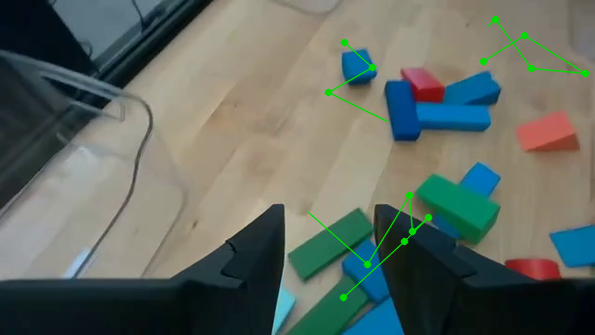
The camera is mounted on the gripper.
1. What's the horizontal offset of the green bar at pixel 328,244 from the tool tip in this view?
Right by 1.3 centimeters
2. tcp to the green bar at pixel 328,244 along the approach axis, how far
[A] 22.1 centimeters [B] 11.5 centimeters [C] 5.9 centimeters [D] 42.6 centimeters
[B] 11.5 centimeters
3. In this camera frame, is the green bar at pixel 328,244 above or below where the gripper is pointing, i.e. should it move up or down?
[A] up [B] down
[B] down
